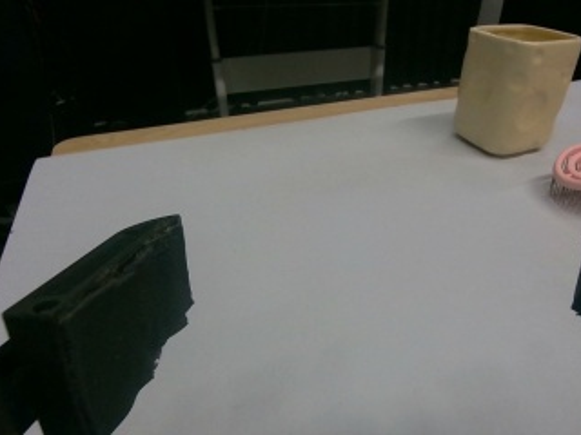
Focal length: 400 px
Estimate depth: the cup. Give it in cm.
Approximately 34.3 cm.
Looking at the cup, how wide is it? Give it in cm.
Approximately 10.0 cm.
